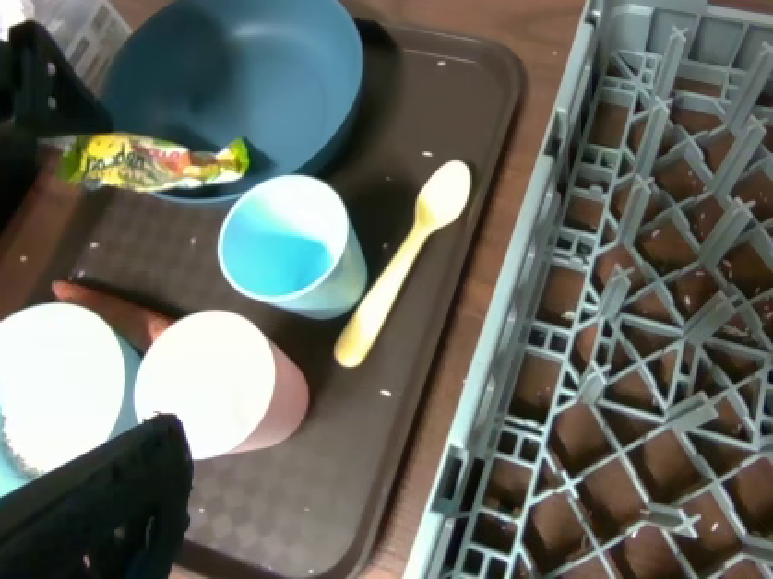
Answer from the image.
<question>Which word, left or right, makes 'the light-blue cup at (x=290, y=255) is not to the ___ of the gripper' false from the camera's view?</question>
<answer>left</answer>
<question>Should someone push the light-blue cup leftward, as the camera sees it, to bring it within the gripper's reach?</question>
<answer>no</answer>
